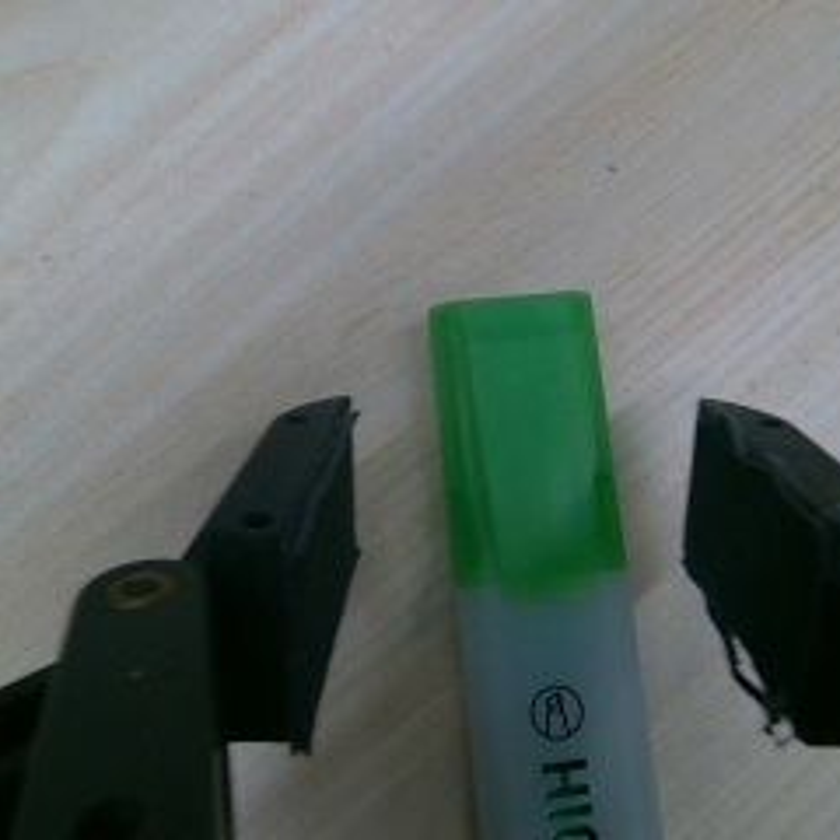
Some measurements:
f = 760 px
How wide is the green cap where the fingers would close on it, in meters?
0.023 meters.
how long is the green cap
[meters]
0.041 meters.
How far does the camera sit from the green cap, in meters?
0.105 meters.
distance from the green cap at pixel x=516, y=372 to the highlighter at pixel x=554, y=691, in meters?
0.043 meters.
